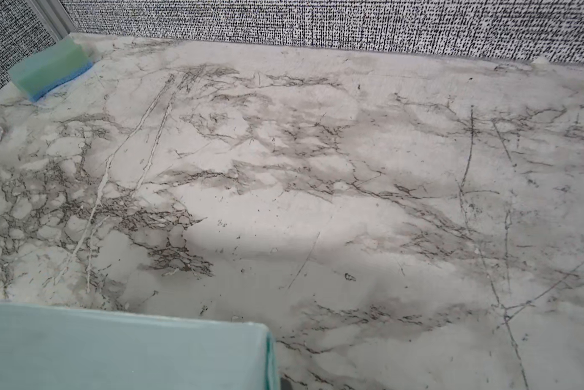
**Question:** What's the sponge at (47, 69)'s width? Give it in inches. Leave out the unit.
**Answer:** 2.3

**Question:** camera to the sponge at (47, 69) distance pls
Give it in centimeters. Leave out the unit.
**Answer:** 43.7

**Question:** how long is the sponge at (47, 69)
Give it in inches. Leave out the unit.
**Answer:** 4.3

